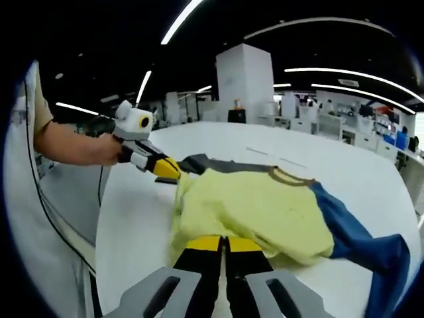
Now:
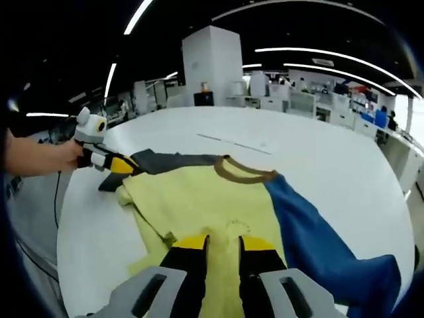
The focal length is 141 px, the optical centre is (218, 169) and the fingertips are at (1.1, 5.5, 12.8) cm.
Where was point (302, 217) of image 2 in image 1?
[335, 208]
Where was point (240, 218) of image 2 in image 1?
[295, 208]
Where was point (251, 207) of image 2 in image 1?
[300, 200]
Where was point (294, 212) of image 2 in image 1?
[330, 205]
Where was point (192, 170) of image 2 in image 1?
[251, 174]
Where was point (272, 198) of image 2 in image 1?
[316, 195]
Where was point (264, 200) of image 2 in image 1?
[309, 196]
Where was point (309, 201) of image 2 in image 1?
[339, 199]
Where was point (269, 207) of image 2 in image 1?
[314, 201]
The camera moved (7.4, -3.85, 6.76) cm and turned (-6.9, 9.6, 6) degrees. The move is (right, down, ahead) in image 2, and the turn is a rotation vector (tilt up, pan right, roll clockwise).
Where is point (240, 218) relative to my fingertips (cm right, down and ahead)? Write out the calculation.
Match in image 1: (295, 208)
Lens distortion: noticeable, but triangulation still works here
With the camera's turn undone = (295, 208) rotated by (6.9, -9.6, -6) degrees = (268, 182)
Disparity in y = 182 - 218 = -36 px
Pixels from centre = 182 - 169 = 13 px
Depth = (focal length · move down - pixels from centre · move ahead) / disparity = (141 · (-3.85) - 13 · 6.76) / (-36) = (-542.85 - 87.88) / (-36) = -630.73 / (-36) = 17.5 cm
Right of the camera ≈ 2.9 cm
Down from the camera ≈ 6.5 cm
From the fingertips = (right, down, depth) - fingertips = (2.9, 6.5, 17.5) - (1.1, 5.5, 12.8) = (1.8, 1.0, 4.7) cm
Would the fingertips close on that exact spot? no
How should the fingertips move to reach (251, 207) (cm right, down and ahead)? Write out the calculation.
Match in image 1: (300, 200)
Lens distortion: too large to triangulate
Depth ≈ 19.1 cm
Right of the camera ≈ 4.7 cm
Down from the camera ≈ 5.3 cm
From the fingertips = (right, down, depth) - fingertips = (4.7, 5.3, 19.1) - (1.1, 5.5, 12.8) = (3.6, -0.2, 6.3) cm
Would the fingertips close on that exact spot? no
